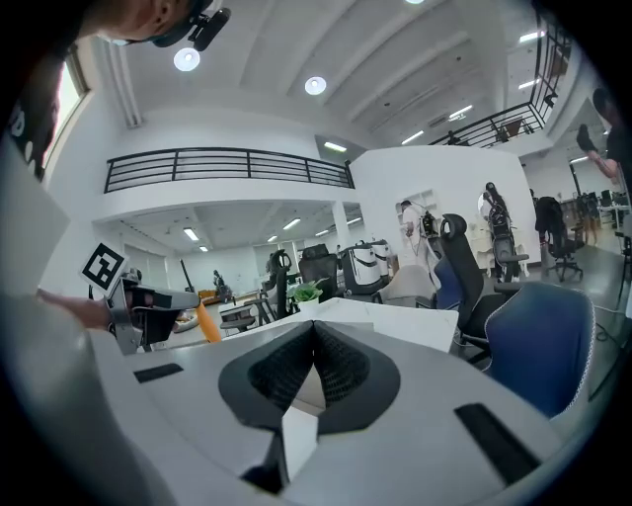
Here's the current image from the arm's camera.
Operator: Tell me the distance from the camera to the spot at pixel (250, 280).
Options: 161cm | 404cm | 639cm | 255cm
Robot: 639cm
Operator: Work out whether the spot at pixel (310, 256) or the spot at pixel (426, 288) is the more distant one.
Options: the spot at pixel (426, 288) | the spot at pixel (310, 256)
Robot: the spot at pixel (310, 256)
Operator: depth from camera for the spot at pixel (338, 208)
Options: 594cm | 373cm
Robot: 373cm
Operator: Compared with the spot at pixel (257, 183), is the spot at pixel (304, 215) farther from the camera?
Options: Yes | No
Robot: Yes
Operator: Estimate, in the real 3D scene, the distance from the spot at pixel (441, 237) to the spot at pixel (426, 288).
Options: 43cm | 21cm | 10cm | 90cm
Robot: 43cm
